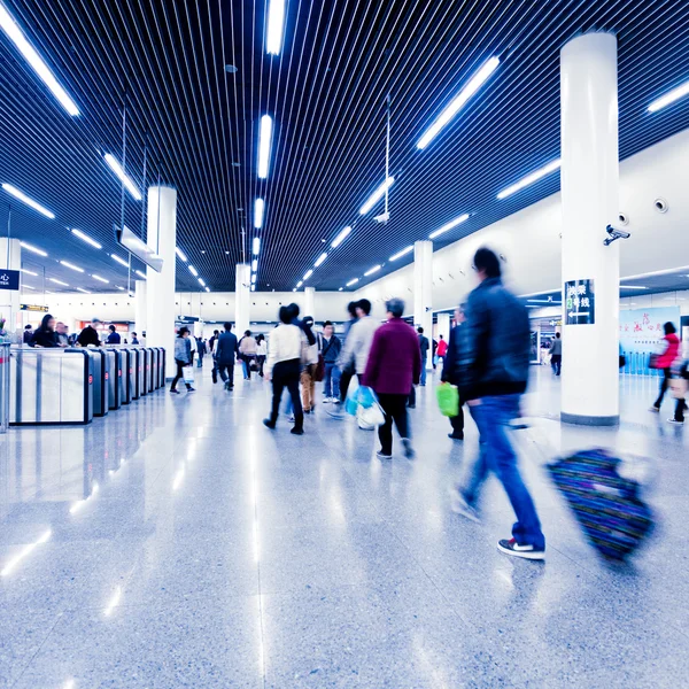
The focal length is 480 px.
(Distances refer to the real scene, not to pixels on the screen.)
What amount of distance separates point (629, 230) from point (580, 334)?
19.2 ft

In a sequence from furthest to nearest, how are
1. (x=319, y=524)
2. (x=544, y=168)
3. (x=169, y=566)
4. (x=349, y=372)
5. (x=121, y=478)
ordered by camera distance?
(x=544, y=168)
(x=349, y=372)
(x=121, y=478)
(x=319, y=524)
(x=169, y=566)

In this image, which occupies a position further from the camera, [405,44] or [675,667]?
[405,44]

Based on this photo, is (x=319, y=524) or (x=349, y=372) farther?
(x=349, y=372)

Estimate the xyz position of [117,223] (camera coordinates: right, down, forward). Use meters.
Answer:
(-8.00, -4.27, 16.98)

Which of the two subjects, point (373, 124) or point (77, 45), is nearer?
point (77, 45)

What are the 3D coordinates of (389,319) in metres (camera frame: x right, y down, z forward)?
(0.43, -0.23, 4.58)

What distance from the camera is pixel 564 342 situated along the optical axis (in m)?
7.04

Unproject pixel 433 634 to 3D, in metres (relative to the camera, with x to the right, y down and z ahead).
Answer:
(0.34, 1.11, 1.84)

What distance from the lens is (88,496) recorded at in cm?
348

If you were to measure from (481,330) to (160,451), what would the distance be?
3821mm

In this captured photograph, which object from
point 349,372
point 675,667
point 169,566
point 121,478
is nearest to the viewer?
point 675,667

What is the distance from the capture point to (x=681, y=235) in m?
10.1

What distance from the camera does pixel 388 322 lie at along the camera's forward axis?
4.51 metres

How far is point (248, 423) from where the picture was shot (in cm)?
691

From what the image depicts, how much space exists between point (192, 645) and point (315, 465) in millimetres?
2704

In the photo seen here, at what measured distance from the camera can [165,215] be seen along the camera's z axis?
516 inches

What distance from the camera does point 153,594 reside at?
2129 millimetres

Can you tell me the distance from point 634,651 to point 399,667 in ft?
2.83

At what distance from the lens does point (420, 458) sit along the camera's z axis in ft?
15.5

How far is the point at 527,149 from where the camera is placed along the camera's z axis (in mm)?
10367

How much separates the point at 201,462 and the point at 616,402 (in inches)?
221

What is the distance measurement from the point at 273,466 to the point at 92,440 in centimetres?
254
